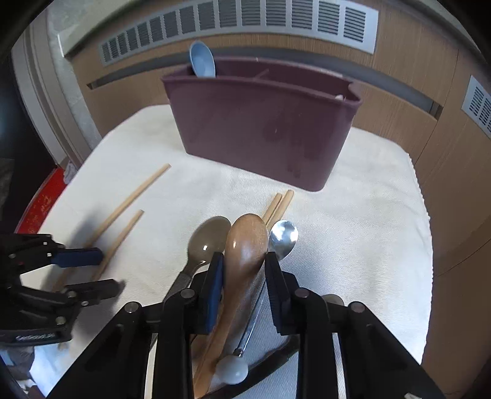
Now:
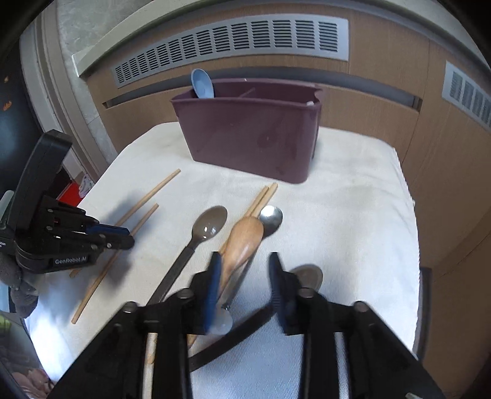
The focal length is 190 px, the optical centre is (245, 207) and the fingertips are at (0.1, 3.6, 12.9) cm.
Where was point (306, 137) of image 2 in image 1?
[336, 137]
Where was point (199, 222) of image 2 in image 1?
[196, 238]
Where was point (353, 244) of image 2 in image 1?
[375, 269]
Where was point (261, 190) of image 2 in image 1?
[273, 199]
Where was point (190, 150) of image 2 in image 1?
[183, 140]
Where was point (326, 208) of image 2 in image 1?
[347, 224]
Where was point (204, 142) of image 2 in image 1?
[200, 131]
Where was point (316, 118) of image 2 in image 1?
[353, 117]
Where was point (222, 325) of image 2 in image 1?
[237, 374]
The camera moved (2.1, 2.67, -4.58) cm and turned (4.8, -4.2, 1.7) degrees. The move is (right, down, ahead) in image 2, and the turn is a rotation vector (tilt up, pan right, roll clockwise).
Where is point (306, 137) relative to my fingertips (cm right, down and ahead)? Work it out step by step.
Match in image 1: (336, 137)
Lens distortion: too large to triangulate
Depth: about 17.4 cm
Right of the camera: about 6.1 cm
Down from the camera: about -7.0 cm
Offset = (right, down, depth) - fingertips = (6.1, -7.0, 17.4) - (0.1, 3.6, 12.9) = (6.0, -10.6, 4.5) cm
Is that point where the fingertips would close? no
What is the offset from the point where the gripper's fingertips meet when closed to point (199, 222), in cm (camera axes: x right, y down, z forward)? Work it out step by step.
Match in image 1: (196, 238)
Lens distortion: small
Without the rotation = (196, 238) rotated by (-4.8, 4.2, -1.7) degrees = (211, 255)
Parallax in y = 255 - 222 = 33 px
Pixels from centre = 255 - 207 = 48 px
Depth = (focal length * move down - pixels from centre * move ahead) / parallax = (190 * 2.67 - 48 * (-4.58)) / 33 = (507.3 - (-219.84)) / 33 = 727.14 / 33 = 22.0 cm
Right of the camera = (x - centre x) * depth / focal length = (199 - 245) * 22.0 / 190 = -5.3 cm
Down from the camera = (y - centre y) * depth / focal length = (222 - 207) * 22.0 / 190 = 1.7 cm
Offset = (right, down, depth) - fingertips = (-5.3, 1.7, 22.0) - (0.1, 3.6, 12.9) = (-5.4, -1.9, 9.1) cm
Is that point where the fingertips would close? no
